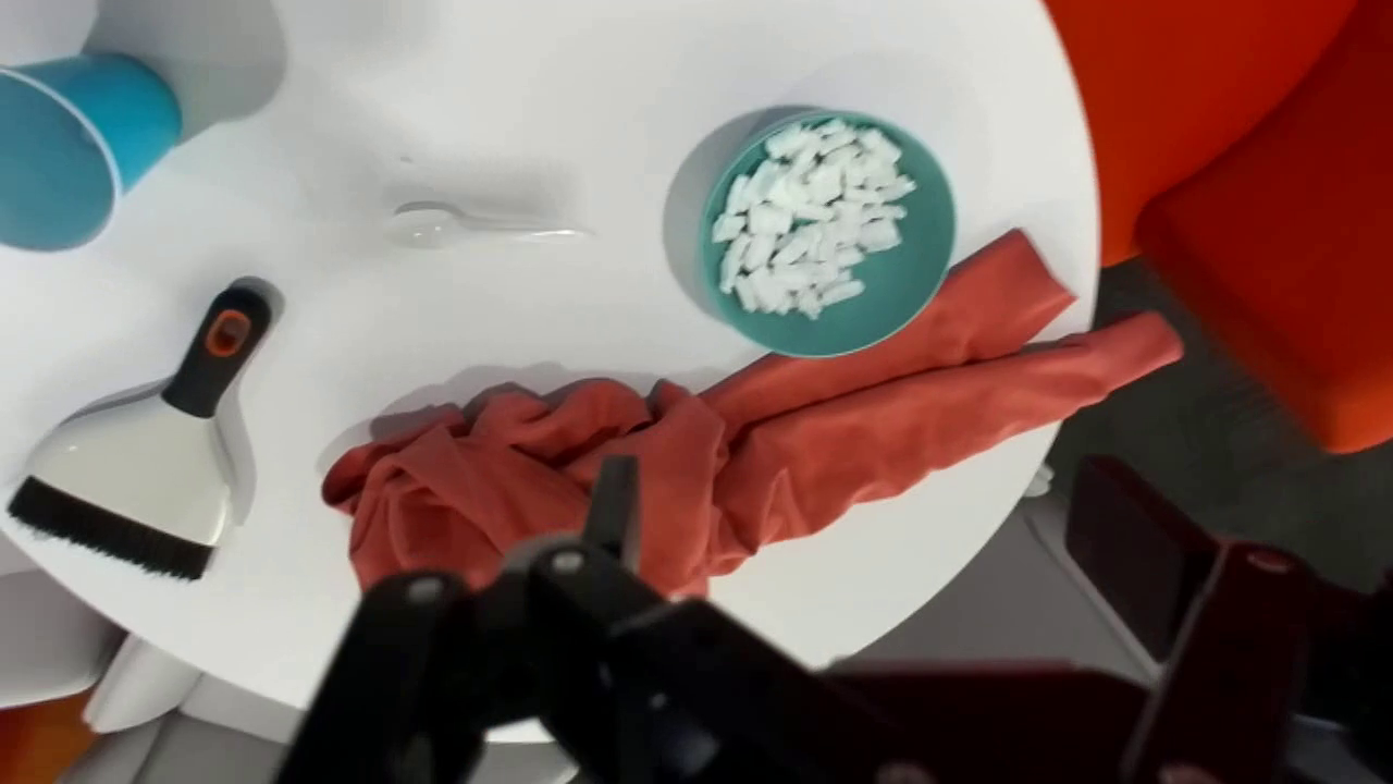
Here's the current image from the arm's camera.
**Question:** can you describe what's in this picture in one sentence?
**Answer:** a robot gripper is over a white table with a crumpled red cloth, a teal bowl of white pieces, a clear plastic spoon, a blue cup on its side and a small brush with a black handle.

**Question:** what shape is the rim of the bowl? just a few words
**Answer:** round, like a circle

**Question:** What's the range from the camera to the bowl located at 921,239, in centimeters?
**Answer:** 56.4 cm

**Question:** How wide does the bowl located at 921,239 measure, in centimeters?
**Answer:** 18.4 cm

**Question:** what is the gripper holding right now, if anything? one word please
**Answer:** nothing

